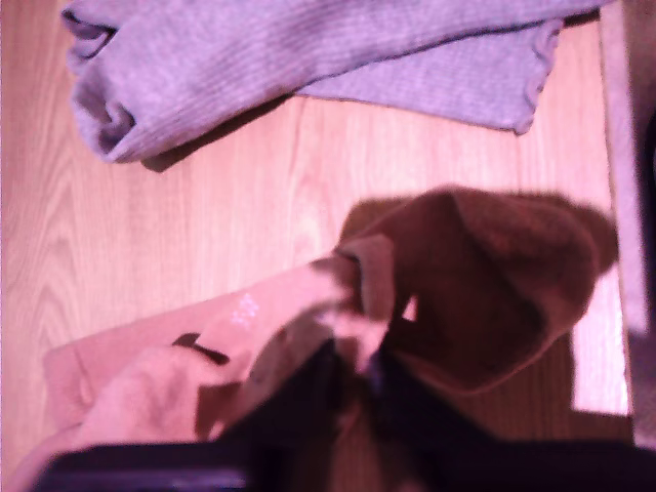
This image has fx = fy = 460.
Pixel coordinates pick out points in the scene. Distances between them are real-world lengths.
From point column 214, row 95 to point column 117, row 135 it is 48 mm.
Looking at point column 299, row 347 and point column 117, row 135, what sits nearer the lens is point column 299, row 347.
In this photo, of point column 31, row 442 and point column 214, row 95, the more distant one is point column 31, row 442.
Point column 632, row 331 has a depth from the camera of 136 mm.
The distance between the camera and point column 288, row 154 comes out to 200 mm.
The distance between the lens and point column 613, row 381 is 138 mm.
A string stretched from point column 299, row 347 to point column 288, row 154 would measure 89 mm.
